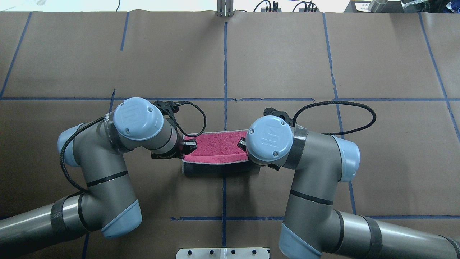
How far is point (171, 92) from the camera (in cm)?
90.3
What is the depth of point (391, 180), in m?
0.797
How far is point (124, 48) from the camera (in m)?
0.973
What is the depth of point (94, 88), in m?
0.904
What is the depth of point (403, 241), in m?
0.427
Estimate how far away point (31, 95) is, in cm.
89.6
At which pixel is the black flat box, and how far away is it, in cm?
(353, 6), 110.9 cm
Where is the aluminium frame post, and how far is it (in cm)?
(225, 8), 98.9 cm
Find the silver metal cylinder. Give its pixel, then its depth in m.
(375, 6), 1.079 m
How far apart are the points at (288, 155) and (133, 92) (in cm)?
66.7
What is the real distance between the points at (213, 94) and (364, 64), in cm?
58.4
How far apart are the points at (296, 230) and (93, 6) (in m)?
1.313
